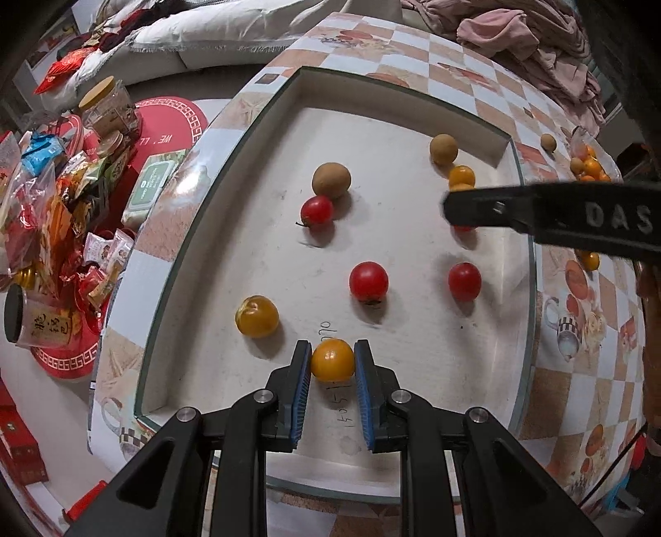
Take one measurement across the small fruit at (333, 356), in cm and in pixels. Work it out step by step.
True size ≈ 2.2 cm
Opposite edges: (333, 337), (333, 383)
Size in the image = 383 − 337 = 46 px
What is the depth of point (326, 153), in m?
0.175
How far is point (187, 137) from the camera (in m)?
0.408
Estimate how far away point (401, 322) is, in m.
0.145
